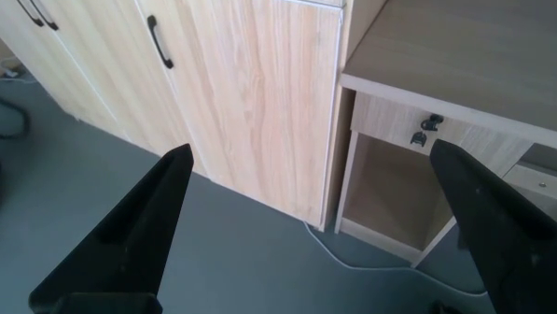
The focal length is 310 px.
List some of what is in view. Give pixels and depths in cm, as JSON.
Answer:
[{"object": "open cubby", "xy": [393, 197], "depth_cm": 103.6}]

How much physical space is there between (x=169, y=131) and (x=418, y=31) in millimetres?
788

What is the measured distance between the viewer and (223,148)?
0.928m

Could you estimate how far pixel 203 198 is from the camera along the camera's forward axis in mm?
1234

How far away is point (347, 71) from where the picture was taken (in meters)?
0.530

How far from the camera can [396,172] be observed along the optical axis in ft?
3.604

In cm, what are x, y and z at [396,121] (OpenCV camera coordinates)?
(22.0, -6.4, 56.2)

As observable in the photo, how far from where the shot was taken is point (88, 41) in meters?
0.870

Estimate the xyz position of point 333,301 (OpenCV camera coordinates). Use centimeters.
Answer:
(17.9, 46.8, 96.9)

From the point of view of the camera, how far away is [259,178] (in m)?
0.966

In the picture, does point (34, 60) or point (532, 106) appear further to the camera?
point (34, 60)

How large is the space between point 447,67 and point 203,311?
95.0 cm

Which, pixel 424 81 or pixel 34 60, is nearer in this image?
pixel 424 81

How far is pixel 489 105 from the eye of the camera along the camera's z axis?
0.468m

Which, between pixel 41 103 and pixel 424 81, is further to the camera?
pixel 41 103

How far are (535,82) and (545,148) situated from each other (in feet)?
0.362

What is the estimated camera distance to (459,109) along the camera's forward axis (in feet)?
1.557

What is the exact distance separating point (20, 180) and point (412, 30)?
1.596 meters
